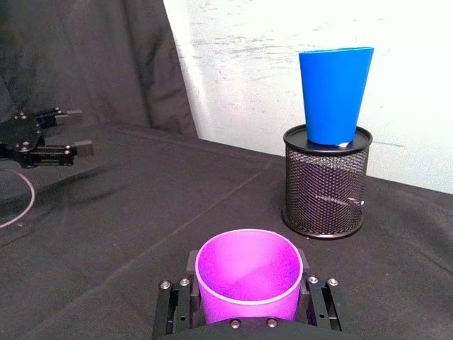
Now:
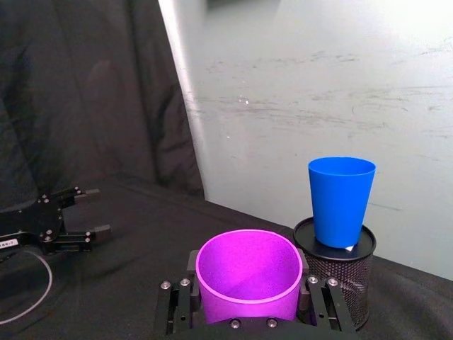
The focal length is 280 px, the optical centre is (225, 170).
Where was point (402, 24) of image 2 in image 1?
out of view
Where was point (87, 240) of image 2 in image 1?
[67, 152]
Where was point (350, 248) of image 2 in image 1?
[344, 145]
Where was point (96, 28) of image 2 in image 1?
out of view
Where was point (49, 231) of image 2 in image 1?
[25, 143]
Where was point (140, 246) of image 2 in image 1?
[130, 177]
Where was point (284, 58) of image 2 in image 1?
out of view
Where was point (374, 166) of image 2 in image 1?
[373, 48]
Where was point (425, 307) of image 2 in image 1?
[422, 215]
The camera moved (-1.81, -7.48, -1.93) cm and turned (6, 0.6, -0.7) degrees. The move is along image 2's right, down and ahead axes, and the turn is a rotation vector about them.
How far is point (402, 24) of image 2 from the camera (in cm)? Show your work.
Same point in image 1: out of view, so can't triangulate
Depth by eye: about 51.7 cm
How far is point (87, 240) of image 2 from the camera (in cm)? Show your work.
Same point in image 1: (67, 152)
Lens distortion: small
With the camera's turn undone = (67, 152) rotated by (-6, -0.6, 0.7) degrees = (63, 179)
Shift in y = 179 - 240 = -61 px
Pixels from centre = 179 - 170 = 9 px
Depth = (focal length * move down - pixels from centre * move ahead) / shift = (280 * (-7.48) - 9 * (-1.93)) / (-61) = (-2094.4 - (-17.37)) / (-61) = -2077.03 / (-61) = 34.0 cm
